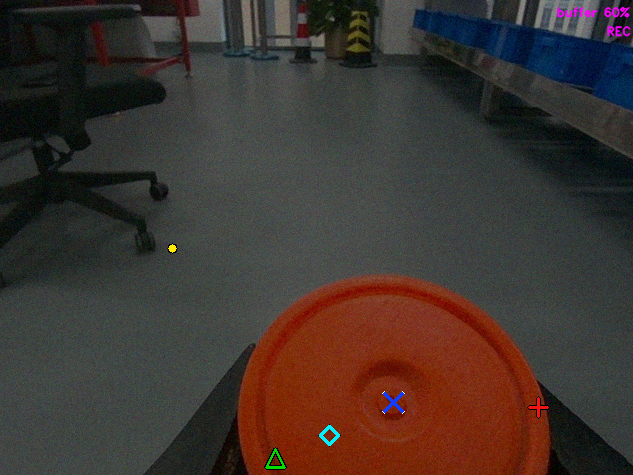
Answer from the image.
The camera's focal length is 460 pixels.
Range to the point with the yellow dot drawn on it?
1308 mm.
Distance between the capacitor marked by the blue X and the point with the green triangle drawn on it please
18 mm.
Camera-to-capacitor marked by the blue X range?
63 mm.
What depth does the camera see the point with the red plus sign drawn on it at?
63 mm.
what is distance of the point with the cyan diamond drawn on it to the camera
62 mm.
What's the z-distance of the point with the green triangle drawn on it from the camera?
62 mm.
